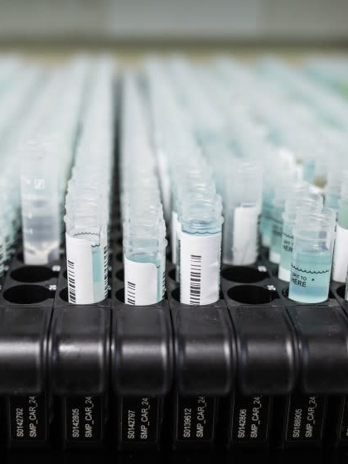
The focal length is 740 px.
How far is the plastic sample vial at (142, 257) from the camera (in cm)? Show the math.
Edges: (145, 209), (145, 305)
True span ≈ 3.9 cm
Span in the image = 305 - 209 = 96 px
Depth = focal length · true span / span in the image = 740 · 3.9 / 96 = 30.1 cm
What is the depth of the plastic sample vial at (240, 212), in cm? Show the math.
Edges: (245, 159), (241, 265)
True span ≈ 4.9 cm
Span in the image = √((245 - 241)² + (265 - 159)²) = 106 px
Depth = focal length · true span / span in the image = 740 · 4.9 / 106 = 34.2 cm
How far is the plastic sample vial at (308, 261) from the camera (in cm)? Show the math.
Edges: (315, 211), (308, 303)
True span ≈ 3.7 cm
Span in the image = √((315 - 308)² + (303 - 211)²) = 92 px
Depth = focal length · true span / span in the image = 740 · 3.7 / 92 = 29.8 cm
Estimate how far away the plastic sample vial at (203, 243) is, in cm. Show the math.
Edges: (201, 195), (199, 305)
True span ≈ 4.4 cm
Span in the image = √((201 - 199)² + (305 - 195)²) = 110 px
Depth = focal length · true span / span in the image = 740 · 4.4 / 110 = 29.6 cm
